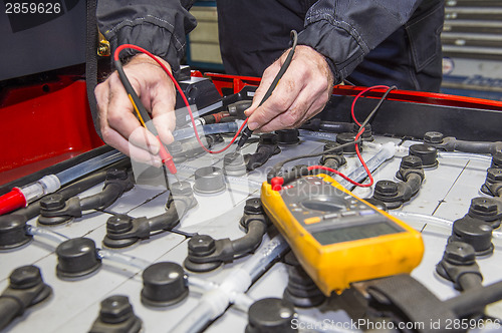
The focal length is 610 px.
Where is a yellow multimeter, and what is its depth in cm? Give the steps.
Location: (339, 233)
Endpoints: (261, 195), (414, 267)
Size in the image = √((414 − 261)² + (267 − 195)²) = 169 px
True size ≈ 14.1 cm
Depth = focal length × true size ÷ size in the image = 610 × 14.1 ÷ 169 = 50.9 cm
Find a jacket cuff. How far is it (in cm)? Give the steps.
Location: (334, 45)
Endpoints: (307, 22), (356, 65)
Size in the image = √((356 − 307)² + (65 − 22)²) = 65 px
True size ≈ 8.3 cm
Depth = focal length × true size ÷ size in the image = 610 × 8.3 ÷ 65 = 77.9 cm
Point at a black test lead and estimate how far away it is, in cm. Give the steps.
Location: (145, 116)
Endpoints: (115, 50), (178, 181)
Size in the image = √((178 − 115)² + (181 − 50)²) = 145 px
True size ≈ 15.5 cm
Depth = focal length × true size ÷ size in the image = 610 × 15.5 ÷ 145 = 65.2 cm
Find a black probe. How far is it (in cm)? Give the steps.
Location: (270, 89)
Endpoints: (236, 152), (297, 33)
Size in the image = √((297 − 236)² + (152 − 33)²) = 134 px
True size ≈ 16.5 cm
Depth = focal length × true size ÷ size in the image = 610 × 16.5 ÷ 134 = 75.1 cm
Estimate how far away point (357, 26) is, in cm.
78.3
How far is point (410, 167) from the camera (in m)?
0.72
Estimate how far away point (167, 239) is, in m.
0.61
